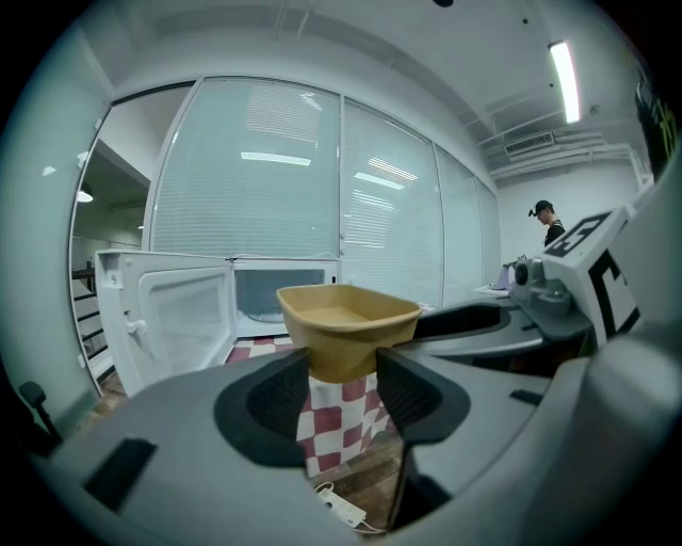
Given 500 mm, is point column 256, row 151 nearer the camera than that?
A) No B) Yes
A)

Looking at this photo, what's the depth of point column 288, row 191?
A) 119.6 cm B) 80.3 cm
B)

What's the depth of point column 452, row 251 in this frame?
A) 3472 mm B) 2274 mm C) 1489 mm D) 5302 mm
C)

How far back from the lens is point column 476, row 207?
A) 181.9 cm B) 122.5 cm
A)

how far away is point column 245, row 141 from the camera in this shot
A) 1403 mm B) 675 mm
B)

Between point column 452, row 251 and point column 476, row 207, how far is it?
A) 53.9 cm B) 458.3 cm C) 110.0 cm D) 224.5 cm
C)

